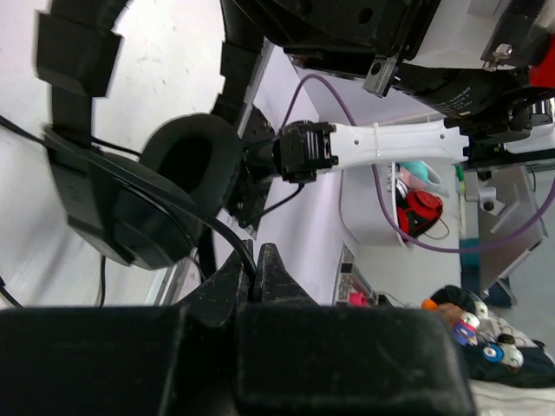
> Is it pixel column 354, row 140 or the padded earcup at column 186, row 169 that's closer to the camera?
the padded earcup at column 186, row 169
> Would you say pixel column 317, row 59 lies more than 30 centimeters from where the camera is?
no
